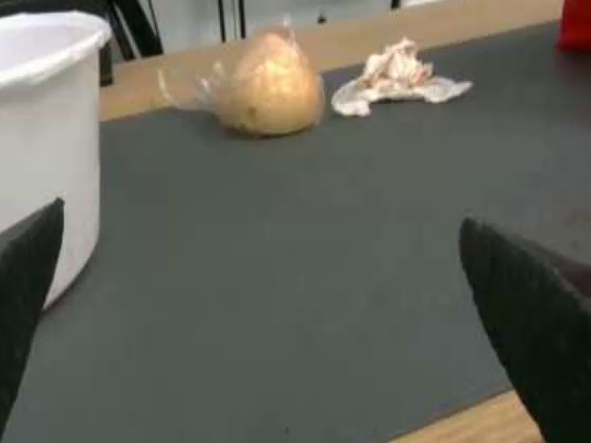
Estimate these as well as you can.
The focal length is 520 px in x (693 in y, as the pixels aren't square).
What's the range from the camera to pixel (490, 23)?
Approx. 71.2 cm
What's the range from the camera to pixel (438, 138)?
Approx. 39.6 cm
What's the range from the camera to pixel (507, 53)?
Approx. 58.1 cm
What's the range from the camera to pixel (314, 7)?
Approx. 322.0 cm
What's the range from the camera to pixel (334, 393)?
Approx. 20.0 cm
